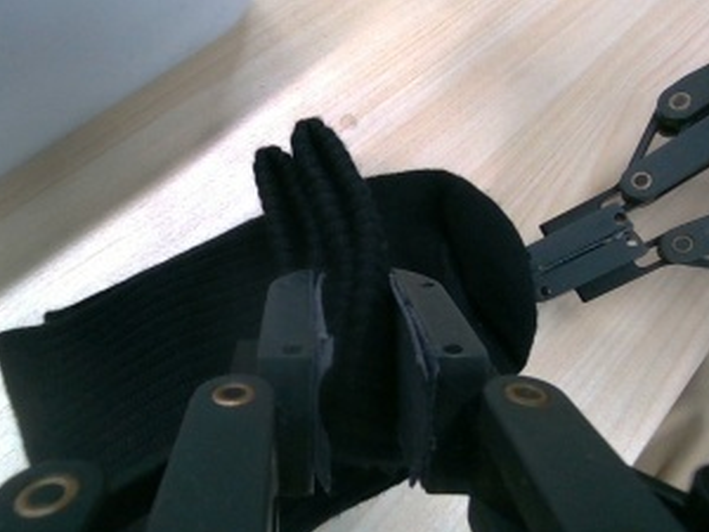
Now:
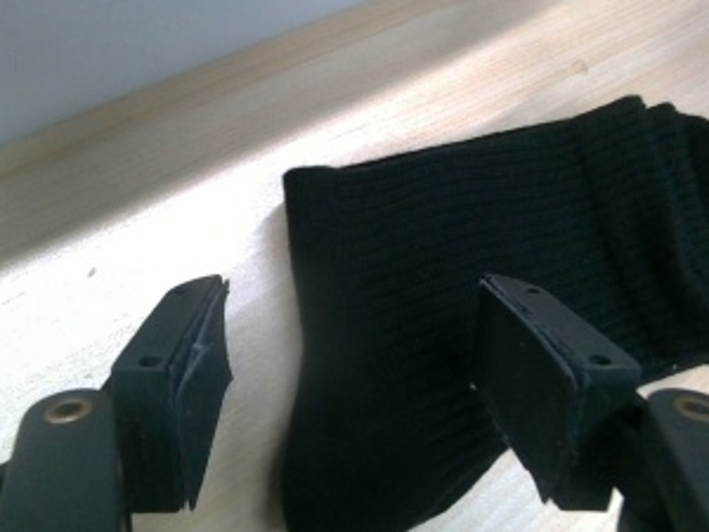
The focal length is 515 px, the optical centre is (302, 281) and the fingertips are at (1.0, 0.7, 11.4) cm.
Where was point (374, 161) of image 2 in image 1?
[110, 288]
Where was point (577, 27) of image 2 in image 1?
[343, 80]
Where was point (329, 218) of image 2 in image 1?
[45, 368]
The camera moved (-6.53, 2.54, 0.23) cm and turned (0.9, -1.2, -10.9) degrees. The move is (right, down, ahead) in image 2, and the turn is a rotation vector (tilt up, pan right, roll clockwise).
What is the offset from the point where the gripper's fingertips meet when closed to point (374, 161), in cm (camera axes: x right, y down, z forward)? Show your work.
In image 1: (110, 288)
Lens distortion: small
Corrected for the turn = (110, 288) rotated by (-0.9, 1.2, 10.9) degrees = (124, 261)
Disparity in x = 124 − 374 = -250 px
Pixels from centre = 124 − 302 = -178 px
Depth = (focal length × move right − pixels from centre × move ahead) ÷ disparity = (515 × (-6.53) − (-178) × 0.23) ÷ (-250) = (-3362.95 − (-40.94)) ÷ (-250) = -3322.01 ÷ (-250) = 13.3 cm
Right of the camera = (x − centre x) × depth ÷ focal length = (374 − 302) × 13.3 ÷ 515 = 1.9 cm
Down from the camera = (y − centre y) × depth ÷ focal length = (161 − 281) × 13.3 ÷ 515 = -3.1 cm
From the fingertips = (right, down, depth) − fingertips = (1.9, -3.1, 13.3) − (1.0, 0.7, 11.4) = (0.9, -3.8, 1.9) cm
Would closing now pinch that exact spot? no
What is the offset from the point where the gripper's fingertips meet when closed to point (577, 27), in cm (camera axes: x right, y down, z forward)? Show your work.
In image 1: (343, 80)
Lens distortion: small
Corrected for the turn = (343, 80) rotated by (-0.9, 1.2, 10.9) degrees = (390, 101)
Disparity in x = 390 − 577 = -187 px
Pixels from centre = 390 − 302 = 88 px
Depth = (focal length × move right − pixels from centre × move ahead) ÷ disparity = (515 × (-6.53) − 88 × 0.23) ÷ (-187) = (-3362.95 − 20.24) ÷ (-187) = -3383.19 ÷ (-187) = 18.1 cm
Right of the camera ≈ 9.8 cm
Down from the camera ≈ -9.1 cm
From the fingertips = (right, down, depth) − fingertips = (9.8, -9.1, 18.1) − (1.0, 0.7, 11.4) = (8.8, -9.8, 6.7) cm
Would closing now pinch that exact spot? no
